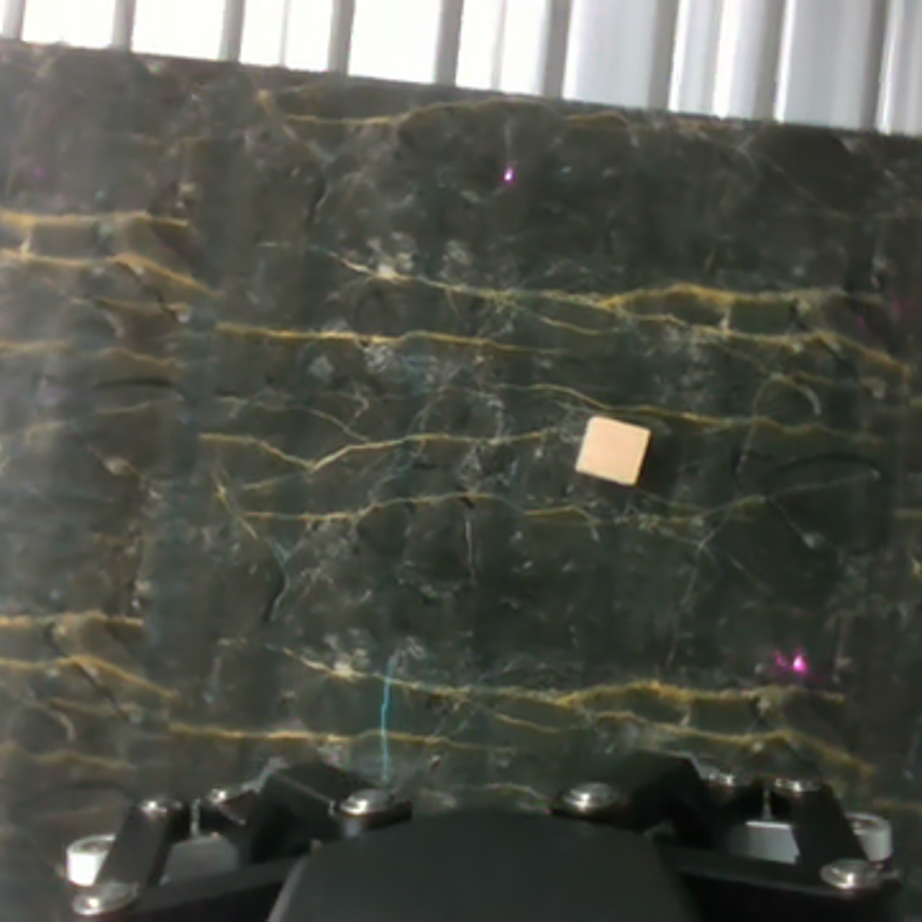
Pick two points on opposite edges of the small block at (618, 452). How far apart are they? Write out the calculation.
True span ≈ 2.2 cm
Endpoints: (582, 441), (641, 459)
Apparent span = √((641 − 582)² + (459 − 441)²) = 62 px
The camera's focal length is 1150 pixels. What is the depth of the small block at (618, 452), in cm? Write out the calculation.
Distance from the camera = focal length × true span / apparent span = 1150 × 2.2 / 62 = 40.8 cm
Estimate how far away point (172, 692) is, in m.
0.42
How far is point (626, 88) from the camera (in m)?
0.43
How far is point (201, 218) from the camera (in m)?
0.42
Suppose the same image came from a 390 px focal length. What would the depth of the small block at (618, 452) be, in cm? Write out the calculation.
Distance from the camera = focal length × true span / apparent span = 390 × 2.2 / 62 = 13.8 cm
